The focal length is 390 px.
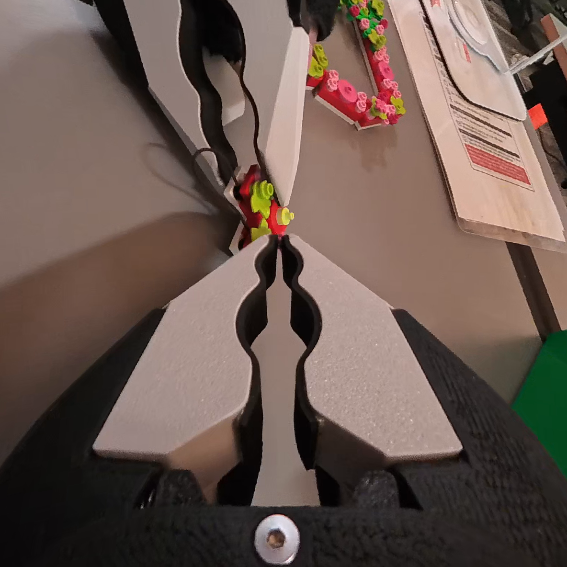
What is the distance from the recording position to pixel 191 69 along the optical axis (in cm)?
15.2

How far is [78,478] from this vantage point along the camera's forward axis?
62 millimetres

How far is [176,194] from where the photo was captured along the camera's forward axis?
6.55 inches

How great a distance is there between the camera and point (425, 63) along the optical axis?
34.4cm

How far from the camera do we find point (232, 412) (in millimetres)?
71

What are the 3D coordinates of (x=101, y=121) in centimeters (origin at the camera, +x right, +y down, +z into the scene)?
(-7.5, -6.7, 15.5)

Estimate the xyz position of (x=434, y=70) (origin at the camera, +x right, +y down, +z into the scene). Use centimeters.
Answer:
(13.8, -19.8, 35.2)

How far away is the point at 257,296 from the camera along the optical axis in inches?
4.03

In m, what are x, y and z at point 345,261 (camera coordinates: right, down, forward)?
(0.034, -0.013, 0.215)

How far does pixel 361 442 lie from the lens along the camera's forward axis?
2.63 inches

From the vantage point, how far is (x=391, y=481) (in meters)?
0.06

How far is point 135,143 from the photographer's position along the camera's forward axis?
0.530ft
